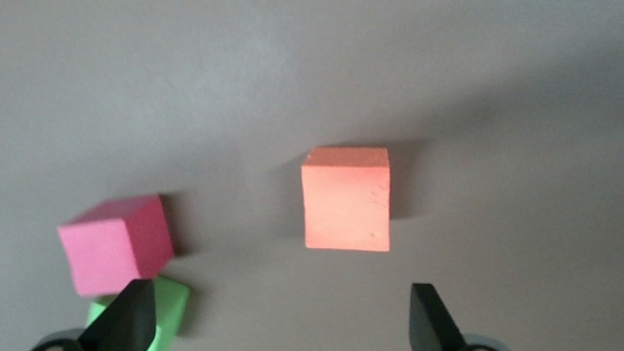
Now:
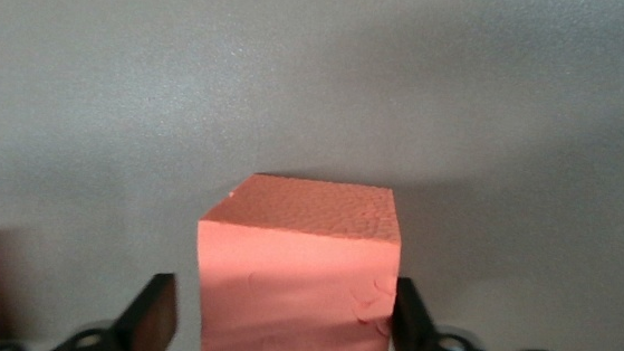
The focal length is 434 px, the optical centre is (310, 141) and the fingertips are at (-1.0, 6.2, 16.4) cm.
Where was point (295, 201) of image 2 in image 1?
[340, 156]
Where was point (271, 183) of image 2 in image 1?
[326, 150]
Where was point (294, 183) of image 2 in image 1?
[337, 149]
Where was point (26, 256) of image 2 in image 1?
[189, 206]
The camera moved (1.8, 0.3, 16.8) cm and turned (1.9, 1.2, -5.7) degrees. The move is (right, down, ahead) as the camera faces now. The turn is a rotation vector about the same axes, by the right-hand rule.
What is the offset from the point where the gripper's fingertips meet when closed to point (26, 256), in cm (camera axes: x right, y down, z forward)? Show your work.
Match in image 1: (189, 206)
Lens distortion: small
With the camera's turn undone = (189, 206) rotated by (-1.9, -1.2, 5.7) degrees = (172, 208)
Shift in x = 172 - 26 = 146 px
Pixels from centre = 172 - 310 = -138 px
Depth = (focal length · move right - pixels from centre · move ahead) / shift = (434 · 1.8 - (-138) · 16.8) / 146 = (781.2 - (-2318.4)) / 146 = 3099.6 / 146 = 21.2 cm
Right of the camera ≈ -14.1 cm
Down from the camera ≈ 5.7 cm
Offset = (right, down, depth) - fingertips = (-14.1, 5.7, 21.2) - (-1.0, 6.2, 16.4) = (-13.1, -0.5, 4.8) cm
Would closing now pinch that exact spot? no
